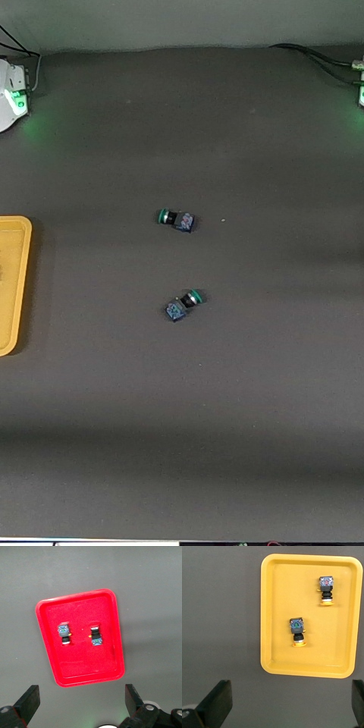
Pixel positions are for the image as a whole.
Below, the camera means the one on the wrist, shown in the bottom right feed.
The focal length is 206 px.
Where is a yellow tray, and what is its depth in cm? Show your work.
Position in the image: (269, 614)
Edge pixels: (307, 676), (312, 555)
Size in the image = √((312 − 307)² + (676 − 555)²) = 121 px
Actual size ≈ 33.6 cm
Distance = focal length × actual size ÷ size in the image = 206 × 33.6 ÷ 121 = 57.2 cm
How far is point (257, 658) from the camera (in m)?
0.621
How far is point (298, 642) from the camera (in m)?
0.566
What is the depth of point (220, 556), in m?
0.577
